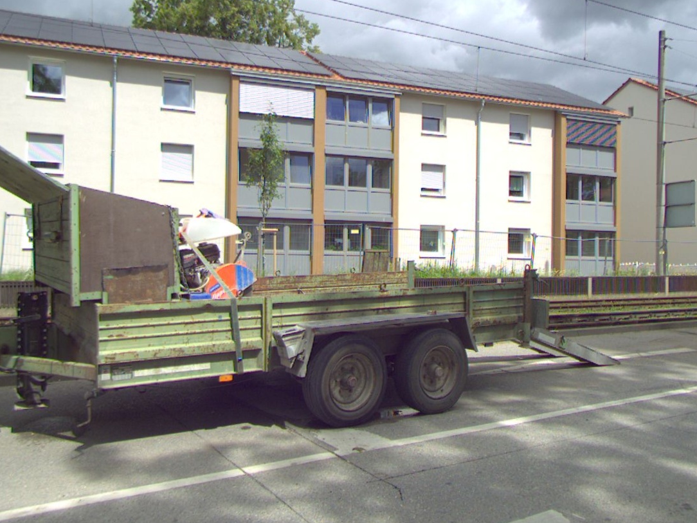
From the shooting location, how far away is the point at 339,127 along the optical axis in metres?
26.1

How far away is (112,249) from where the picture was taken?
4484 mm

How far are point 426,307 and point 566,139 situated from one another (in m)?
27.4

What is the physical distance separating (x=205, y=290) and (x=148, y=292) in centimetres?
130

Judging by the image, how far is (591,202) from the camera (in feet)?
105

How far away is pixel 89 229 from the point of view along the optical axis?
438cm

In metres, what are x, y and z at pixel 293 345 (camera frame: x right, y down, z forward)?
(-0.44, 0.64, 5.03)

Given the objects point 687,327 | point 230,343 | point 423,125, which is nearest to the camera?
point 230,343

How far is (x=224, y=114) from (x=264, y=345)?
20715mm

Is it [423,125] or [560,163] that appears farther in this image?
[560,163]

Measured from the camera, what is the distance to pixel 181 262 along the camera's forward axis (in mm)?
5877

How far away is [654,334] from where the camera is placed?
36.5ft

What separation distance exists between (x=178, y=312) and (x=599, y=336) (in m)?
8.04

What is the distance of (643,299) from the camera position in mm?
19519

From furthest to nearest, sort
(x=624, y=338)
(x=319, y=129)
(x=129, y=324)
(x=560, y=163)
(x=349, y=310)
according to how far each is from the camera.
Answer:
1. (x=560, y=163)
2. (x=319, y=129)
3. (x=624, y=338)
4. (x=349, y=310)
5. (x=129, y=324)

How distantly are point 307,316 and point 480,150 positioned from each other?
1006 inches

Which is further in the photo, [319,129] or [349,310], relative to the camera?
[319,129]

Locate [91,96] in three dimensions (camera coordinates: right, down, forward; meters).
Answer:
(-9.38, -5.78, 22.26)

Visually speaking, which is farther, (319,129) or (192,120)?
(319,129)

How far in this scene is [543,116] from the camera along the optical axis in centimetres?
3102

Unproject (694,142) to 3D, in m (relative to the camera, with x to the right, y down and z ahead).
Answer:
(19.25, -6.41, 36.86)

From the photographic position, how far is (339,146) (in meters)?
25.9

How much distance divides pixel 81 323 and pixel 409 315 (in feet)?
9.01
